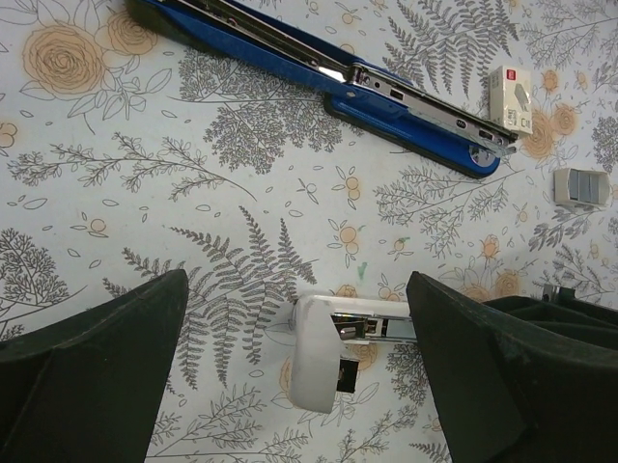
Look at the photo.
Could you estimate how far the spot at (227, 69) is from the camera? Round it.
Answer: About 24 cm
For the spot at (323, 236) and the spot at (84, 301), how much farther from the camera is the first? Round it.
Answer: About 5 cm
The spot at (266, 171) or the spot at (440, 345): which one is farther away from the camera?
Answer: The spot at (266, 171)
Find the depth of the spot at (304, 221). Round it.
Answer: About 25 cm
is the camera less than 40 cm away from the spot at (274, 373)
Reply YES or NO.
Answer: YES
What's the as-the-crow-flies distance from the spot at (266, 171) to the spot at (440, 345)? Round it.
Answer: About 16 cm
